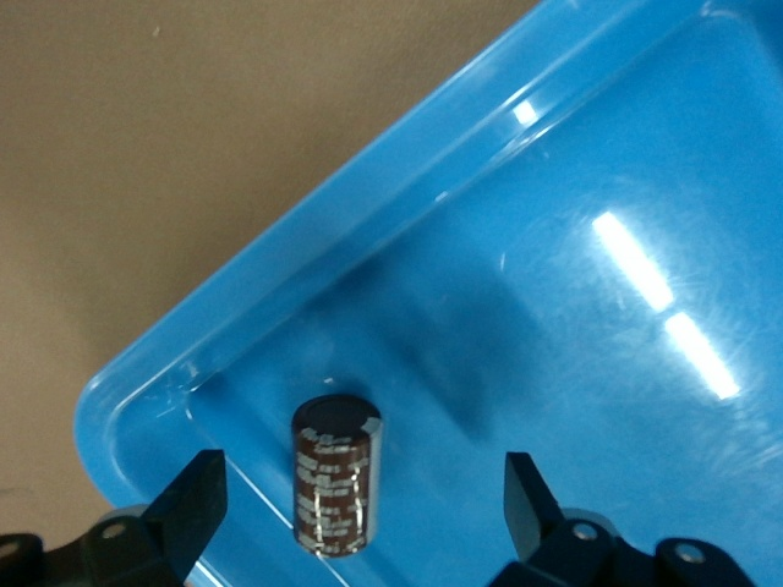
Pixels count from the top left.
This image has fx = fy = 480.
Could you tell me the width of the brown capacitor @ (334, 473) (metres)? 0.027 metres
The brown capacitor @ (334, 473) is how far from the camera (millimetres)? 146 millimetres
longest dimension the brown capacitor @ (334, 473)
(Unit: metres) 0.053 metres
